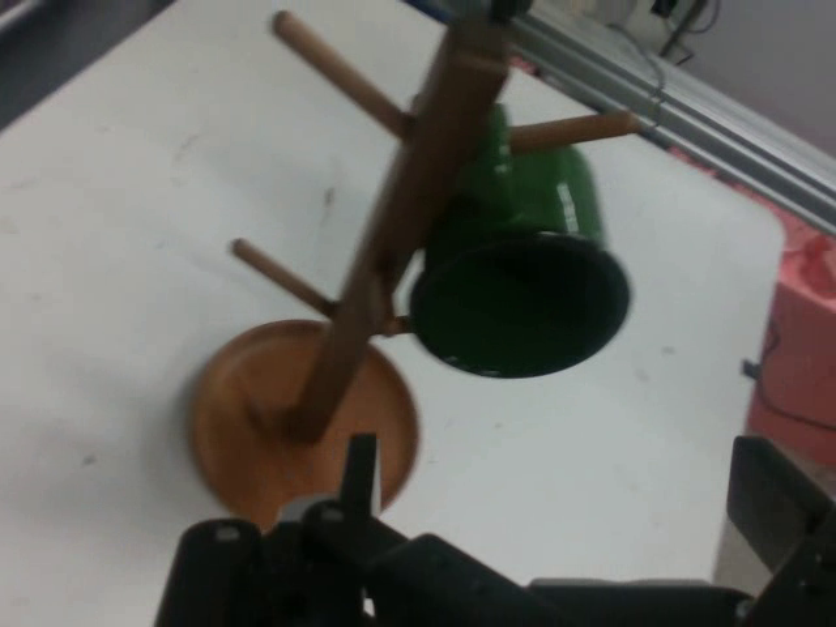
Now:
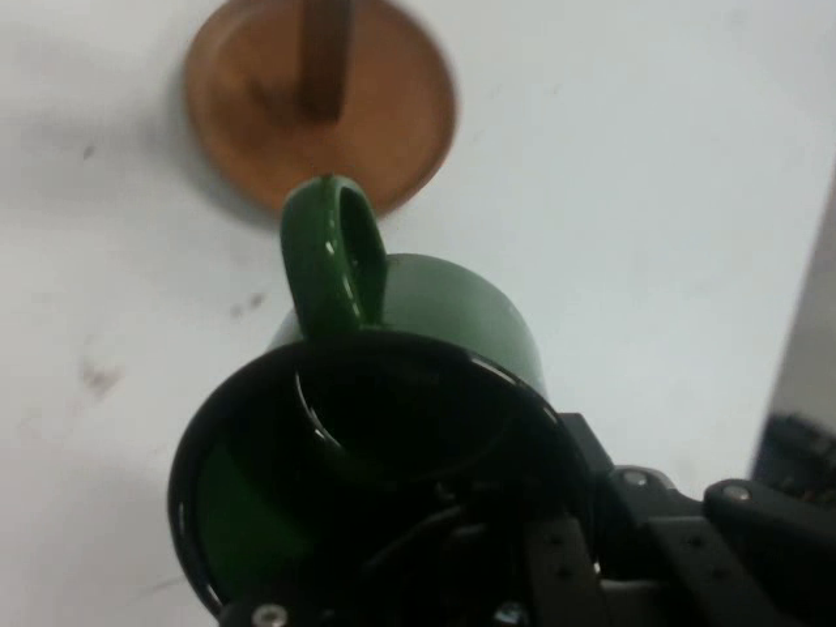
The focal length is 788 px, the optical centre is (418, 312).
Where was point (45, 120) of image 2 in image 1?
[57, 431]
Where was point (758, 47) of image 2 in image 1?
[661, 404]
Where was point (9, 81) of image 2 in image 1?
[31, 393]
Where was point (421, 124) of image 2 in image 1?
[388, 452]
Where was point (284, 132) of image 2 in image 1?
[270, 453]
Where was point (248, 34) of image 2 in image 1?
[249, 367]
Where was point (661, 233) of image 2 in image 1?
[591, 563]
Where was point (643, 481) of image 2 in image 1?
on the gripper
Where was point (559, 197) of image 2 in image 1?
[503, 524]
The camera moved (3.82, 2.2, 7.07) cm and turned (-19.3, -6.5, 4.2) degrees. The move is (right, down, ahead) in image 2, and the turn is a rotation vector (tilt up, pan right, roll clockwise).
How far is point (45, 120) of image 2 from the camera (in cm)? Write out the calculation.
Match in image 1: (57, 431)
Lens distortion: small
With the camera's turn undone = (57, 431) rotated by (19.3, 6.5, -4.2) degrees = (160, 186)
Disparity in x = 160 - 45 = 115 px
Pixels from centre = 160 - 418 = -258 px
Depth = (focal length * move right - pixels from centre * move ahead) / disparity = (788 * 3.82 - (-258) * 7.07) / 115 = (3010.16 - (-1824.06)) / 115 = 4834.22 / 115 = 42.0 cm
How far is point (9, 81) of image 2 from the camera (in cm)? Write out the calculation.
Match in image 1: (31, 393)
Lens distortion: small
With the camera's turn undone = (31, 393) rotated by (19.3, 6.5, -4.2) degrees = (129, 151)
Disparity in x = 129 - 9 = 120 px
Pixels from centre = 129 - 418 = -289 px
Depth = (focal length * move right - pixels from centre * move ahead) / disparity = (788 * 3.82 - (-289) * 7.07) / 120 = (3010.16 - (-2043.23)) / 120 = 5053.39 / 120 = 42.1 cm
